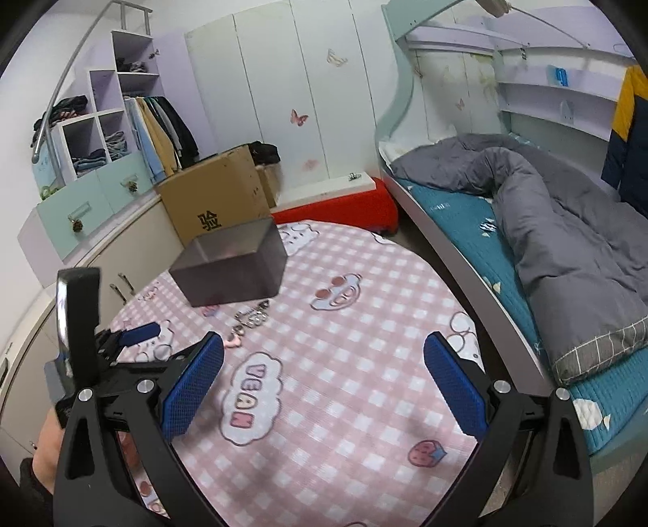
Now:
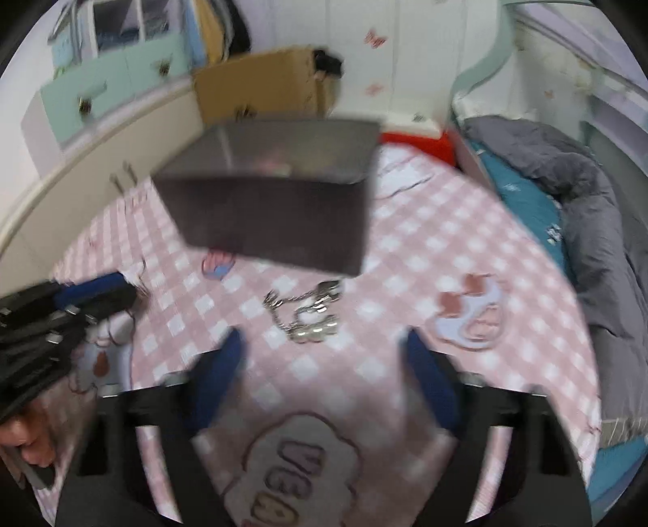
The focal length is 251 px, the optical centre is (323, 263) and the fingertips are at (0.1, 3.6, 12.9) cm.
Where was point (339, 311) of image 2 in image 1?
[268, 311]
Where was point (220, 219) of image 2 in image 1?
[208, 288]
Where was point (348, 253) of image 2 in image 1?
[265, 284]
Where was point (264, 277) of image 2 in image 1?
[234, 308]
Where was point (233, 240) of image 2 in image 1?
[216, 298]
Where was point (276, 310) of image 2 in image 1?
[240, 319]
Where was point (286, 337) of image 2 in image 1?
[246, 327]
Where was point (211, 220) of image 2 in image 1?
[204, 290]
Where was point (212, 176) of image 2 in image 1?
[200, 264]
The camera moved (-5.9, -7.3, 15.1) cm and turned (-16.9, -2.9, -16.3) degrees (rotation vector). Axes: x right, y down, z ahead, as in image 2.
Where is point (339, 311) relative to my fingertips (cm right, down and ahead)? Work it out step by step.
Match in image 1: (268, 311)
Lens distortion: small
Without the rotation = (268, 311) rotated by (16.9, 2.9, 16.3) degrees = (281, 222)
Parallax in y = 222 - 311 = -89 px
Pixels from centre = 222 - 263 = -41 px
Depth = (focal length × move down - pixels from centre × move ahead) / parallax = (251 × (-7.3) - (-41) × 15.1) / (-89) = (-1832.3 - (-619.1)) / (-89) = -1213.2 / (-89) = 13.6 cm
Right of the camera = (x - centre x) × depth / focal length = (339 - 323) × 13.6 / 251 = 0.9 cm
Down from the camera = (y - centre y) × depth / focal length = (311 - 263) × 13.6 / 251 = 2.6 cm
From the fingertips = (right, down, depth) - fingertips = (0.9, 2.6, 13.6) - (0.1, 3.6, 12.9) = (0.8, -1.0, 0.7) cm
Between the fingers? maybe
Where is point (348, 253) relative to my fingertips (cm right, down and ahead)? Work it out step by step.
Match in image 1: (265, 284)
Lens distortion: small
Without the rotation = (265, 284) rotated by (16.9, 2.9, 16.3) degrees = (284, 194)
Parallax in x = 284 - 348 = -64 px
Pixels from centre = 284 - 323 = -39 px
Depth = (focal length × move right - pixels from centre × move ahead) / parallax = (251 × (-5.9) - (-39) × 15.1) / (-64) = (-1480.9 - (-588.9)) / (-64) = -892 / (-64) = 13.9 cm
Right of the camera = (x - centre x) × depth / focal length = (348 - 323) × 13.9 / 251 = 1.4 cm
Down from the camera = (y - centre y) × depth / focal length = (253 - 263) × 13.9 / 251 = -0.6 cm
From the fingertips = (right, down, depth) - fingertips = (1.4, -0.6, 13.9) - (0.1, 3.6, 12.9) = (1.3, -4.2, 1.0) cm
Between the fingers? no
